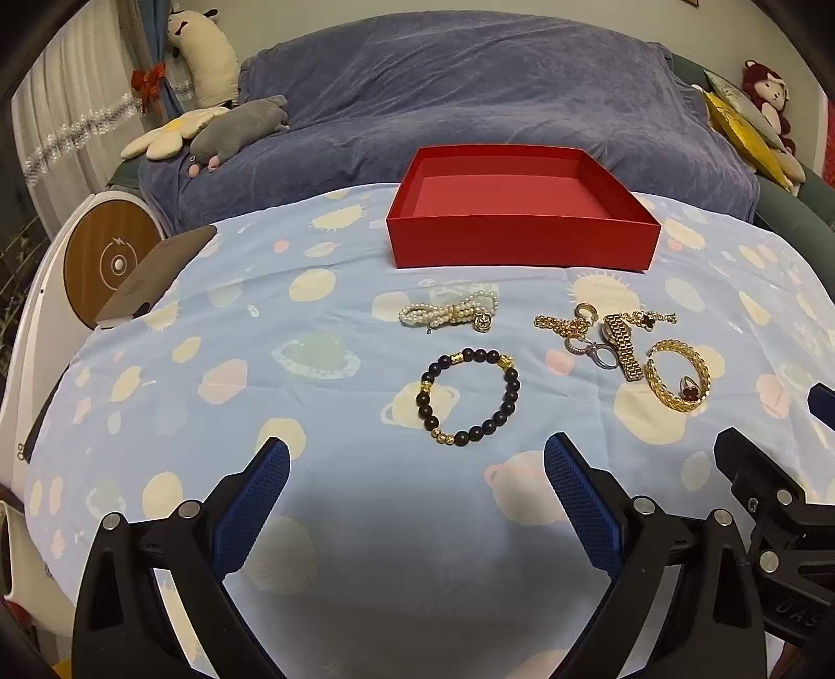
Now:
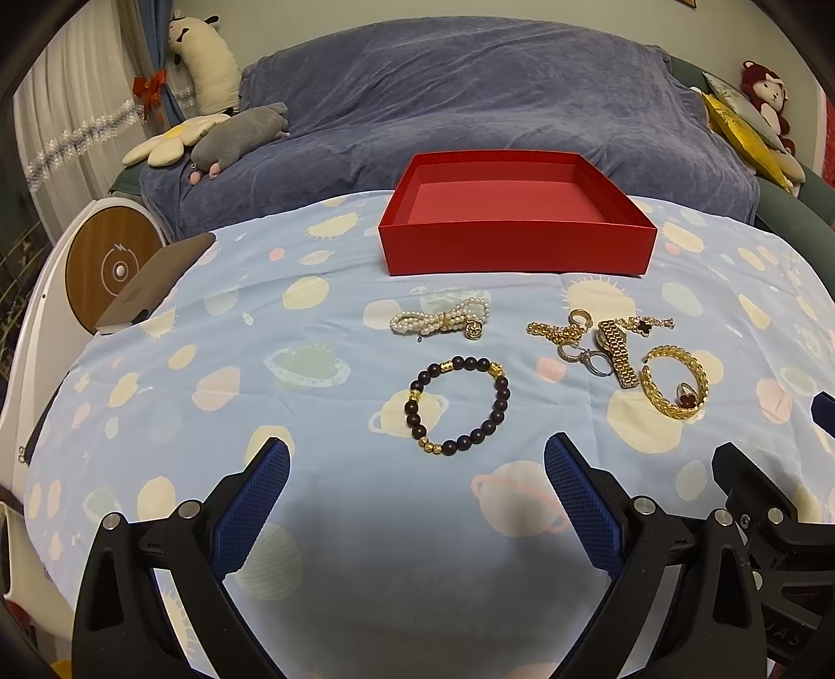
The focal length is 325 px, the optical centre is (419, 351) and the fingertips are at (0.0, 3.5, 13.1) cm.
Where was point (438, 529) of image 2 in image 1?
[451, 518]
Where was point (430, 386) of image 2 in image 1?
[441, 377]
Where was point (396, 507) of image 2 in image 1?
[410, 498]
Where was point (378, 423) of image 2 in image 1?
[390, 415]
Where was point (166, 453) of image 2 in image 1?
[171, 447]
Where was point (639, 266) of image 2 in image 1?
[642, 262]
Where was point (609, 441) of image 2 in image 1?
[617, 431]
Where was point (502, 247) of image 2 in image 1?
[510, 241]
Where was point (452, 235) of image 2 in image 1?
[462, 228]
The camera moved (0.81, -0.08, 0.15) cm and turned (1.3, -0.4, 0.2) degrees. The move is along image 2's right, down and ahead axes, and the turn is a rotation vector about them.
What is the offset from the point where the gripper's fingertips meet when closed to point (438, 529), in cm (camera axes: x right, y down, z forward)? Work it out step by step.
Match in image 1: (451, 518)
Lens distortion: too large to triangulate
Estimated depth ≈ 13.8 cm
Right of the camera ≈ 0.9 cm
Down from the camera ≈ 8.5 cm
From the fingertips = (right, down, depth) − fingertips = (0.9, 8.5, 13.8) − (0.0, 3.5, 13.1) = (0.9, 5.0, 0.7) cm
Would closing now pinch that exact spot? no
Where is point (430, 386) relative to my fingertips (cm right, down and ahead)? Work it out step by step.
Match in image 1: (441, 377)
Lens distortion: too large to triangulate
Estimated depth ≈ 19.6 cm
Right of the camera = (x − centre x) × depth ÷ focal length = (430 − 419) × 19.6 ÷ 325 = 0.7 cm
Down from the camera = (y − centre y) × depth ÷ focal length = (386 − 351) × 19.6 ÷ 325 = 2.1 cm
From the fingertips = (right, down, depth) − fingertips = (0.7, 2.1, 19.6) − (0.0, 3.5, 13.1) = (0.7, -1.4, 6.5) cm
Would closing now pinch that exact spot? no
